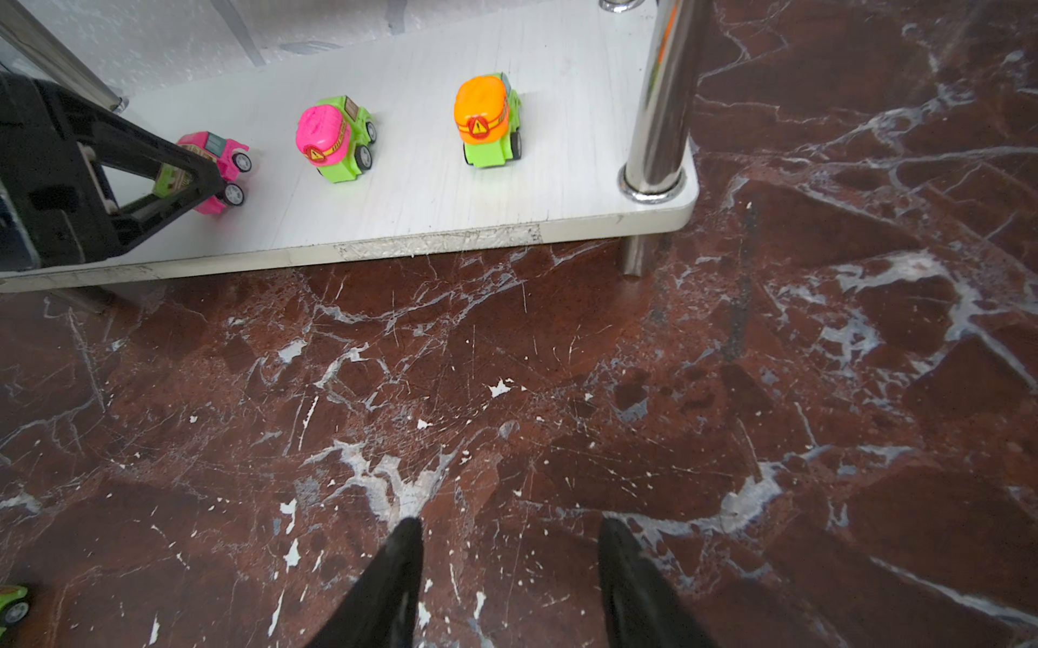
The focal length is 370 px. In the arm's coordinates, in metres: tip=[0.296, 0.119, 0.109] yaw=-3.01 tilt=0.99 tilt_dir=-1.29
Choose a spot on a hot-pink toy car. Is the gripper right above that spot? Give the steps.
Hot-pink toy car: at (220, 162)
Going straight down, the gripper lands at: (547, 539)
Offset right in the picture ≈ -0.177 m
Offset up in the picture ≈ 0.191 m
Picture right, in the arm's axes = (cos(yaw), sin(yaw)) = (cos(-3.01), sin(-3.01)) = (-0.991, -0.131)
Picture up, in the arm's axes = (-sin(yaw), cos(yaw)) = (0.131, -0.991)
Move = offset right · picture right + offset up · picture up = -0.177 · (-0.991, -0.131) + 0.191 · (0.131, -0.991) = (0.200, -0.166) m
New position = tip + move = (0.296, 0.119) + (0.200, -0.166) = (0.496, -0.047) m
Length of the move = √(0.200² + (-0.166)²) = 0.260 m
Lined up (within 0.02 m)? 0.260 ≥ 0.02, so no
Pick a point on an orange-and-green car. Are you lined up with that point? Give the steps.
Orange-and-green car: at (485, 120)
Going straight down, the gripper lands at: (547, 539)
Offset right in the picture ≈ -0.008 m
Offset up in the picture ≈ 0.163 m
Picture right, in the arm's axes = (cos(yaw), sin(yaw)) = (cos(-3.01), sin(-3.01)) = (-0.991, -0.131)
Picture up, in the arm's axes = (-sin(yaw), cos(yaw)) = (0.131, -0.991)
Move = offset right · picture right + offset up · picture up = -0.008 · (-0.991, -0.131) + 0.163 · (0.131, -0.991) = (0.029, -0.160) m
New position = tip + move = (0.296, 0.119) + (0.029, -0.160) = (0.325, -0.041) m
Length of the move = √(0.029² + (-0.160)²) = 0.163 m
Lined up (within 0.02 m)? 0.163 ≥ 0.02, so no
